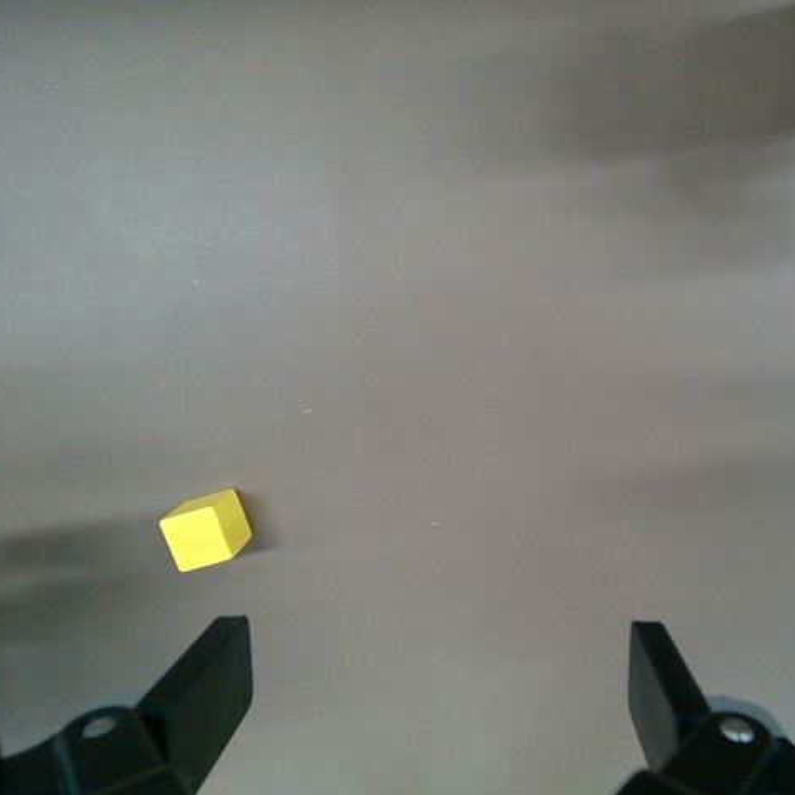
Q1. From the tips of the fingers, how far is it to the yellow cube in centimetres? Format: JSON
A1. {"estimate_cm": 43.7}

